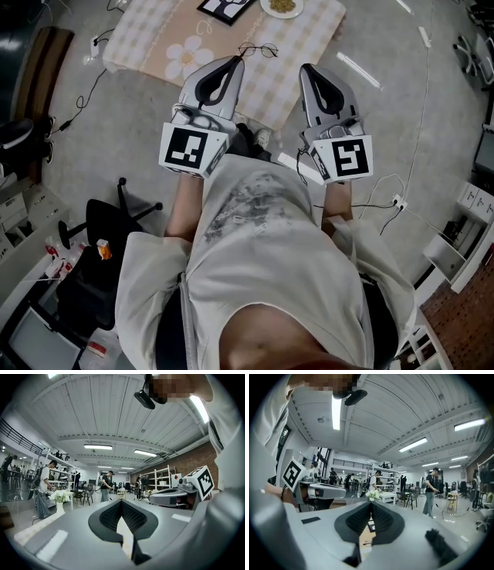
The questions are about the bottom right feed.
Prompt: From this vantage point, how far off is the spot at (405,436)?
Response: 1.76 metres.

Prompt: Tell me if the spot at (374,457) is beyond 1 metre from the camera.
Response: Yes.

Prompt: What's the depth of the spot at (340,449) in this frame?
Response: 2.58 metres.

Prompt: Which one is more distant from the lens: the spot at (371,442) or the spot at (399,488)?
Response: The spot at (399,488).

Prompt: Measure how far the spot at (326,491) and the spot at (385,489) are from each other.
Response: 2.44 metres.

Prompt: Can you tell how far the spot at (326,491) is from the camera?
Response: 0.11 metres.

